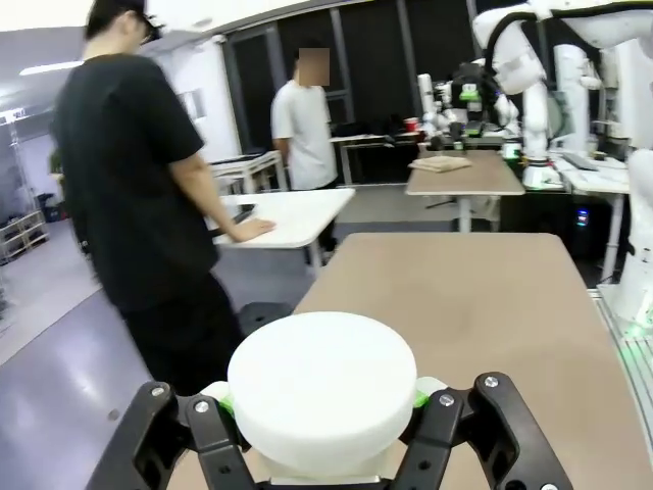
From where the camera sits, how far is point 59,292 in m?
3.379

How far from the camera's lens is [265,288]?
109.86 inches

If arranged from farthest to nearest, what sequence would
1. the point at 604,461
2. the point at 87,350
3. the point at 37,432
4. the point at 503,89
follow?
the point at 87,350 > the point at 37,432 > the point at 503,89 > the point at 604,461

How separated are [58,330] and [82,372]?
880mm

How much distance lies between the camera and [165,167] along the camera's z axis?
2.943ft

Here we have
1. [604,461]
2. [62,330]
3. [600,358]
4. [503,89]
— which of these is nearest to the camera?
[604,461]

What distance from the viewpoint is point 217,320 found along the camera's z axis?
1085mm

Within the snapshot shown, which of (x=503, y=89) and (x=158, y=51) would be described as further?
(x=158, y=51)

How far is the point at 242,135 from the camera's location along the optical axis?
19.287 ft

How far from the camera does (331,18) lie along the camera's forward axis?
450.4 cm

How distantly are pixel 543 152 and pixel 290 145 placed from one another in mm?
1642

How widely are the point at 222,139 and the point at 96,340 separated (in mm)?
4231

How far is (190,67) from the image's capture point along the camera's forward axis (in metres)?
5.420

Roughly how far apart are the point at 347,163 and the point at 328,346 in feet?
16.765

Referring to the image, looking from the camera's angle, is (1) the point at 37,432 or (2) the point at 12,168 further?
(2) the point at 12,168

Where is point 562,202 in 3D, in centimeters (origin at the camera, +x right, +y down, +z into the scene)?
(134.7, -27.4, 178.1)

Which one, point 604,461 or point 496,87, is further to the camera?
point 496,87

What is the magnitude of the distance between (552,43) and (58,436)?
608.5 cm

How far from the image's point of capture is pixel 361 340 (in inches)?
4.61

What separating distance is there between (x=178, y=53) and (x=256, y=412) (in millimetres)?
6734

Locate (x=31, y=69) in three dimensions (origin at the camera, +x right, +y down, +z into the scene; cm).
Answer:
(-405.6, -249.7, 344.4)

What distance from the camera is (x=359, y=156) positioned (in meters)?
5.094

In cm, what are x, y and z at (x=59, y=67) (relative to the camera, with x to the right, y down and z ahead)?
(-388.2, -267.7, 390.2)
